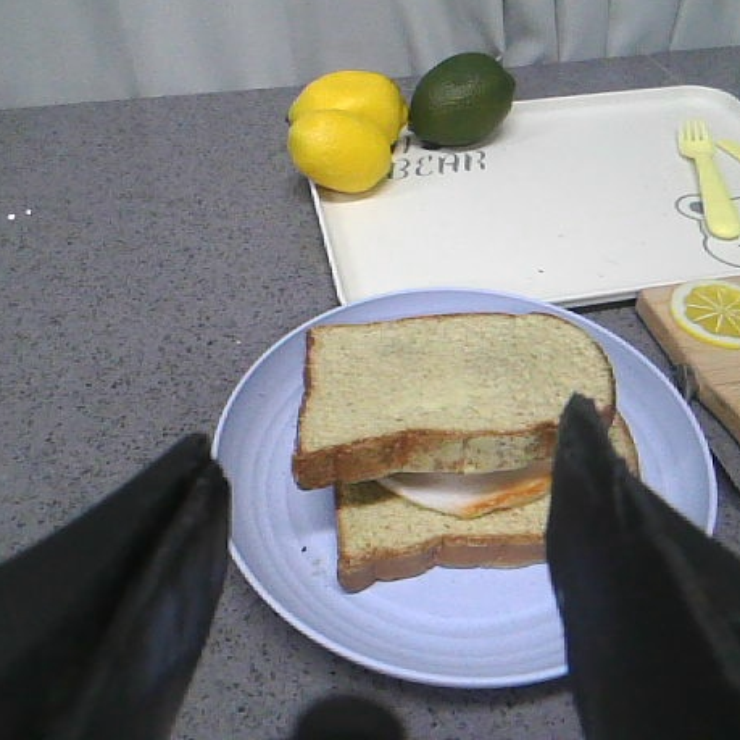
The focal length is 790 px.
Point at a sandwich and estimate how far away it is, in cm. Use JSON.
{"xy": [429, 413], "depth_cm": 32.8}
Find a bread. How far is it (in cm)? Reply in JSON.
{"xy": [461, 392], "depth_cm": 34.0}
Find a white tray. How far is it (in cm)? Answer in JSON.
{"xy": [569, 212], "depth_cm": 56.2}
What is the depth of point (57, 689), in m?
0.069
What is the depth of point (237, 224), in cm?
55.3
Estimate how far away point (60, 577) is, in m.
0.076
